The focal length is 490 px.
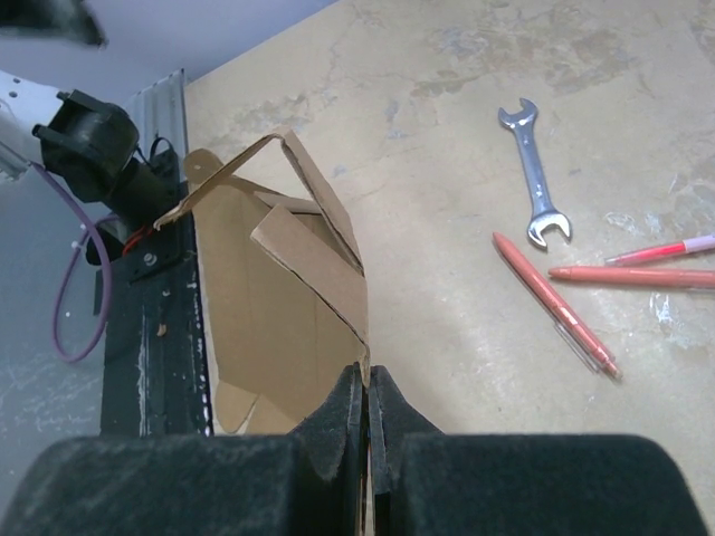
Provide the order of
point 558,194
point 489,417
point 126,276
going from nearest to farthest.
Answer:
point 489,417
point 558,194
point 126,276

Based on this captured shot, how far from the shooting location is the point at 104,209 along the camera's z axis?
2.075 feet

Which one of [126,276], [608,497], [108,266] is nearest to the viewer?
[608,497]

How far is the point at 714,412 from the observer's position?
0.928 feet

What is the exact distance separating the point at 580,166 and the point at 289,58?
44.2 centimetres

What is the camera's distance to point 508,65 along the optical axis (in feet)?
1.662

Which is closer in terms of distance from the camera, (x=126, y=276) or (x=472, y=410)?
(x=472, y=410)

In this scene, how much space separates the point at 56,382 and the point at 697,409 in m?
0.563

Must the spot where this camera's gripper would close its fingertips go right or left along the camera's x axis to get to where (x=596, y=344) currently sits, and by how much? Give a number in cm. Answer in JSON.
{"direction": "right", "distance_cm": 15.9}

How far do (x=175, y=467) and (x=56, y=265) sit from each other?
2.245 ft

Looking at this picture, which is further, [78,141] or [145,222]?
[145,222]

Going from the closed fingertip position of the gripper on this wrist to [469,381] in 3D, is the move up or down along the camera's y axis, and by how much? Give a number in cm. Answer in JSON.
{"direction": "down", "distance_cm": 5.5}

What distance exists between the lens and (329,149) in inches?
21.50

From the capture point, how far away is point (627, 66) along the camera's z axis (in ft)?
1.465

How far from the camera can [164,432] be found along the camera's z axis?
42.3 centimetres

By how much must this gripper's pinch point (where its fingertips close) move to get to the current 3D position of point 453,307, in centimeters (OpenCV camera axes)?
(7.4, 0.4, 23.9)

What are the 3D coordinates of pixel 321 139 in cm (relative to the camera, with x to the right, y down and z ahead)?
(-4.1, -14.7, 55.9)

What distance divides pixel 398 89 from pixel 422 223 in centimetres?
19.9

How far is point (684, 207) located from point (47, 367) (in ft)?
2.026

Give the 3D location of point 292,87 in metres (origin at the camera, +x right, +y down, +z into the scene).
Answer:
(-0.085, -0.235, 0.638)

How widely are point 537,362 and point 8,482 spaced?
489 mm

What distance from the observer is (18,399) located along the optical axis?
1.680ft

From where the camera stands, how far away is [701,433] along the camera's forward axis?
0.280 m

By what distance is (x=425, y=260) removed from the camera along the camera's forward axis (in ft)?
1.376

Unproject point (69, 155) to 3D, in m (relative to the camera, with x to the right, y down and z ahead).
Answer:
(-0.273, -0.107, 0.467)

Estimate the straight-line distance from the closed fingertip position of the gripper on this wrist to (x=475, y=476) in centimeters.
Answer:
11.6
